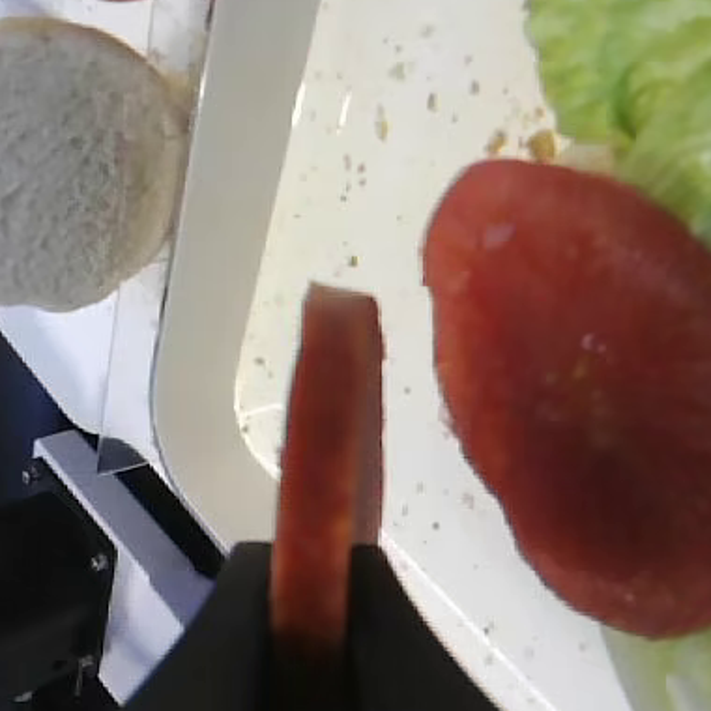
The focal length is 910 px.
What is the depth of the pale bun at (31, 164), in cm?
25.3
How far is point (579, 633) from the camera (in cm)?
19.5
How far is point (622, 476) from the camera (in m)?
0.138
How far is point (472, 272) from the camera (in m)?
0.156
